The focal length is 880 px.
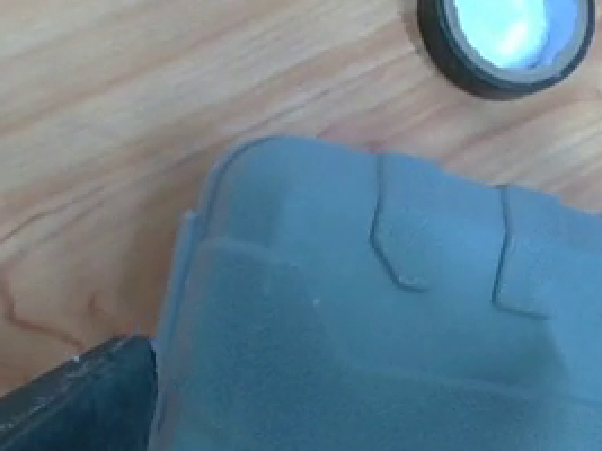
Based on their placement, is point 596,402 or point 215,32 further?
point 215,32

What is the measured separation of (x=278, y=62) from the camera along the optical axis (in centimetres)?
20.5

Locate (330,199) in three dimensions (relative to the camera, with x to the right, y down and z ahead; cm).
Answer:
(0.5, -0.4, 15.6)

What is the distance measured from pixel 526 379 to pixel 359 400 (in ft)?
0.109

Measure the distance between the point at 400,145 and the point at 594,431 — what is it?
8.1 cm

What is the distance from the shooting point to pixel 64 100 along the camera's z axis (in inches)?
7.62

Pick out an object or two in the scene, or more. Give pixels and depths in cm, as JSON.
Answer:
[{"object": "round black-white disc", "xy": [506, 7], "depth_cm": 20.6}]

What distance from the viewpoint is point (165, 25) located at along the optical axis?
0.653ft

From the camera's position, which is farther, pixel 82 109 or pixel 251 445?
pixel 82 109

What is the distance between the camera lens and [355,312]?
15.7cm

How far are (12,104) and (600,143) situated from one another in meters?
0.141

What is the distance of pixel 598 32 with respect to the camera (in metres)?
0.224

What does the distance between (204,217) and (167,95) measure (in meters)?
0.046

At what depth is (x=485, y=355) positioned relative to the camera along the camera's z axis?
16.2 centimetres

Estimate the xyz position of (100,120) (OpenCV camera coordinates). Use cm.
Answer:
(-4.2, -2.2, 19.5)

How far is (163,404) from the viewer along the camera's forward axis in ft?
0.509

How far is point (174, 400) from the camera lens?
15.3 centimetres
